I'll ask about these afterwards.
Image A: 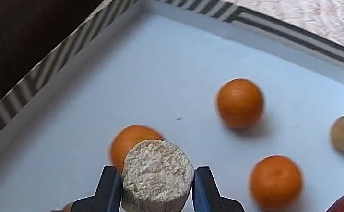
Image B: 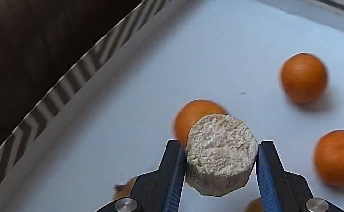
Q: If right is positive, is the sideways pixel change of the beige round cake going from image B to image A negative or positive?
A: Negative.
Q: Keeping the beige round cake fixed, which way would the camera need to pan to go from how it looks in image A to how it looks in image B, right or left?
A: Left.
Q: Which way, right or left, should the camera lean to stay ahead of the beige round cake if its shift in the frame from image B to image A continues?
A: Left.
